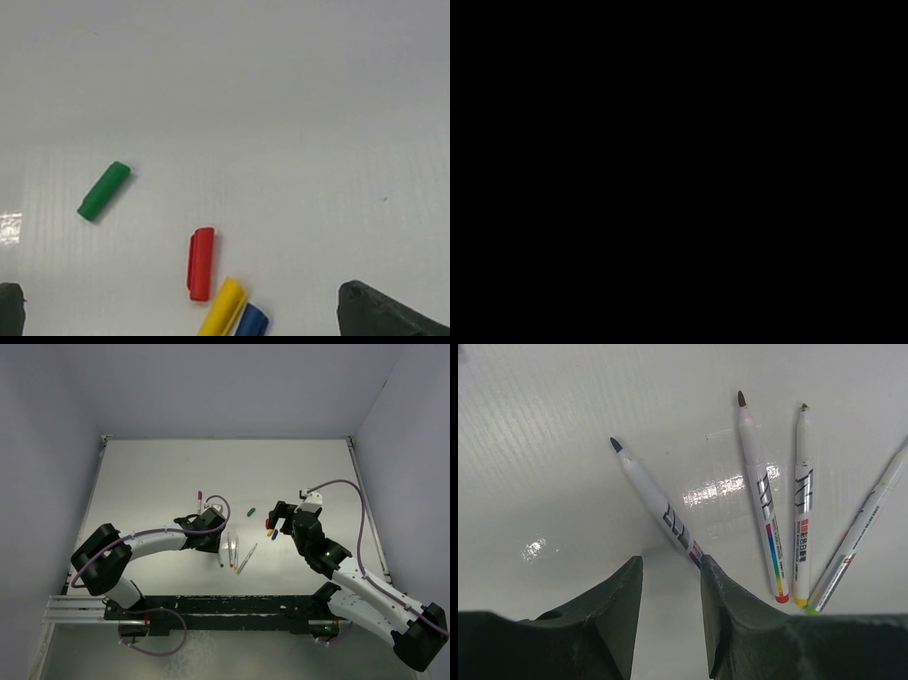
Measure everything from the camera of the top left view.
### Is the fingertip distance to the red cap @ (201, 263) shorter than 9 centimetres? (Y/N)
N

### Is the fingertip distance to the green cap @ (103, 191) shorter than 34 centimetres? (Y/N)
Y

